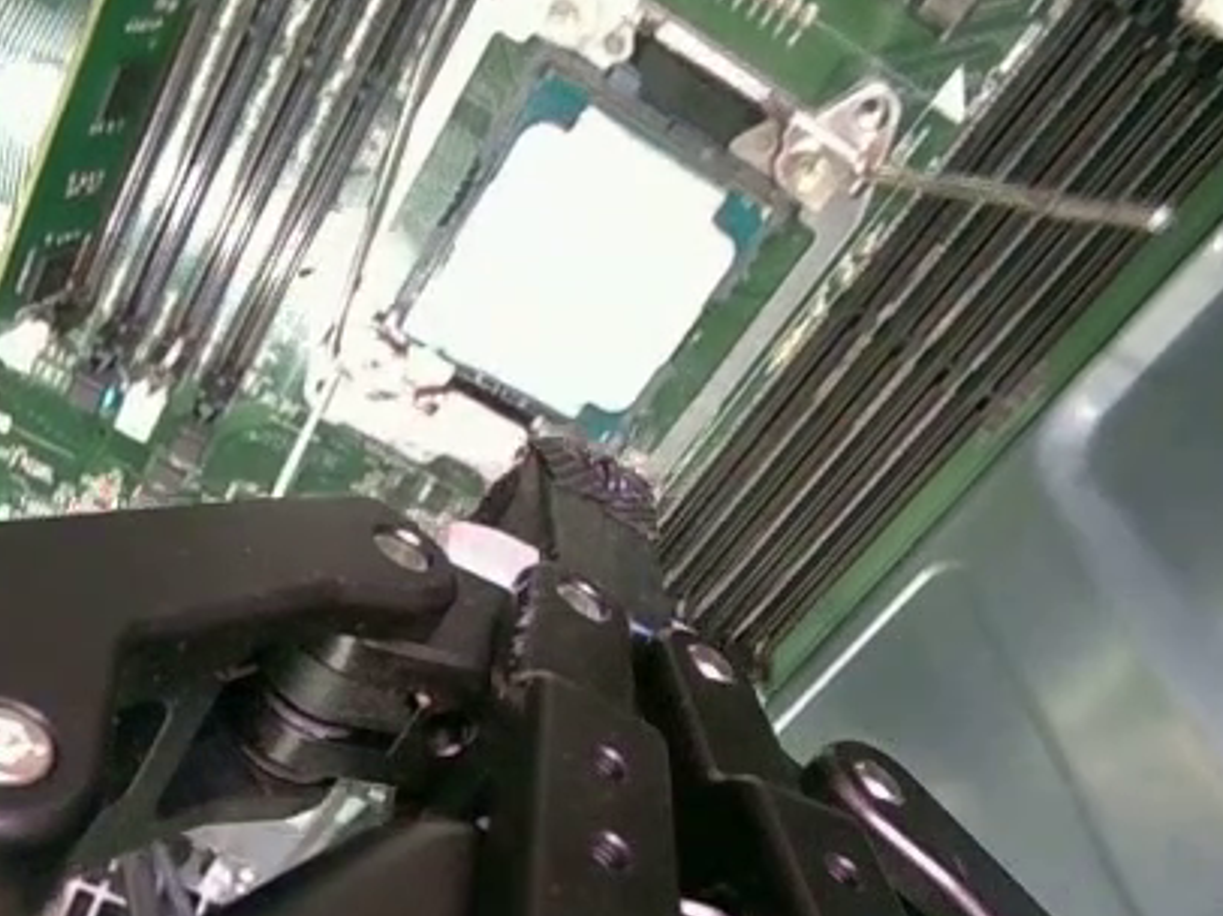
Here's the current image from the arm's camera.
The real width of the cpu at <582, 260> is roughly 4.4 centimetres.
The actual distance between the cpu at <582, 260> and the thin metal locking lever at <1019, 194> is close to 7.6 centimetres.
